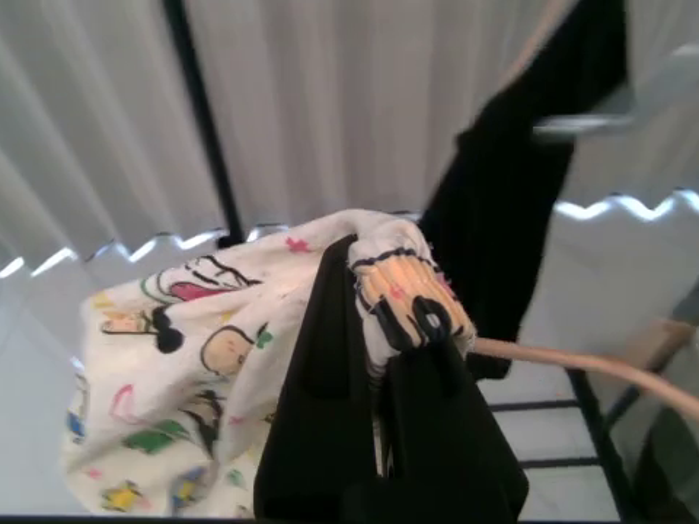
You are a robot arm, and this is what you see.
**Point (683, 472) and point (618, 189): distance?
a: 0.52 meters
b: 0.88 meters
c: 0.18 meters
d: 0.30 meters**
b

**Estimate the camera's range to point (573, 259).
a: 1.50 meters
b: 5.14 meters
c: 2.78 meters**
a

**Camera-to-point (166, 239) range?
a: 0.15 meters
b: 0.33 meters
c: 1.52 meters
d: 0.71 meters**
c

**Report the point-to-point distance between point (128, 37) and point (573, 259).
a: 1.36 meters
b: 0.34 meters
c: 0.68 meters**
a

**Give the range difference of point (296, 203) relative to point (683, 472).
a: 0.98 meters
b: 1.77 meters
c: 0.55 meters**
c

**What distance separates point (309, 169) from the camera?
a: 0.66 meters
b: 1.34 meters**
b

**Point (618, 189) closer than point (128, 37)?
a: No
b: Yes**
a

